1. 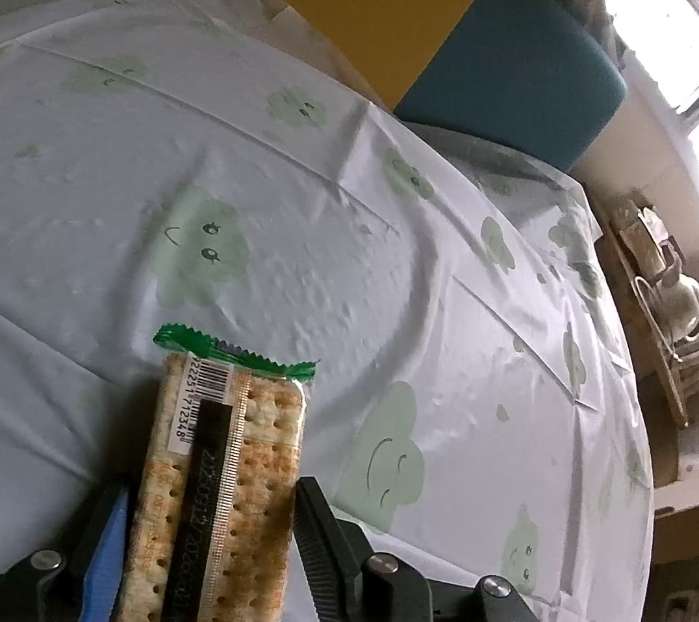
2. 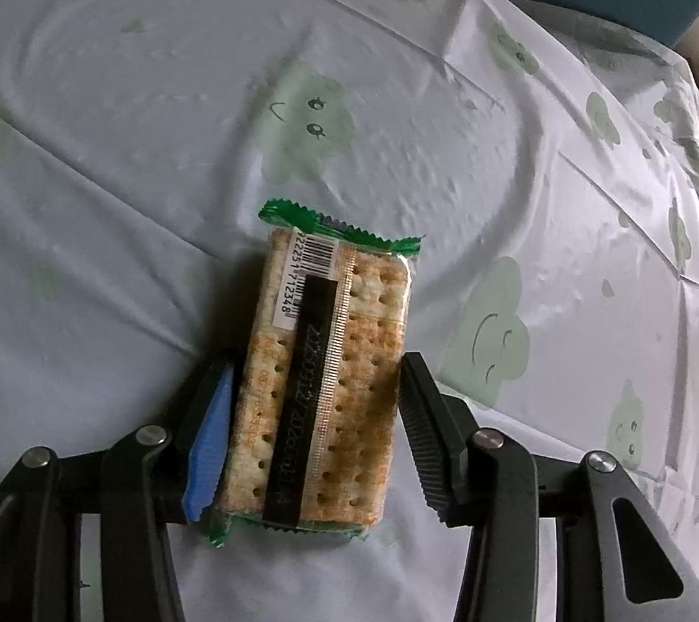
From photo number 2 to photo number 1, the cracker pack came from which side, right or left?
right
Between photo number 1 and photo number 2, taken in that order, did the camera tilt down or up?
down
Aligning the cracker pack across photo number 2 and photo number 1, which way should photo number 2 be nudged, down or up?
down
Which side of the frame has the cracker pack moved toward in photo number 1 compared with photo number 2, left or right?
left
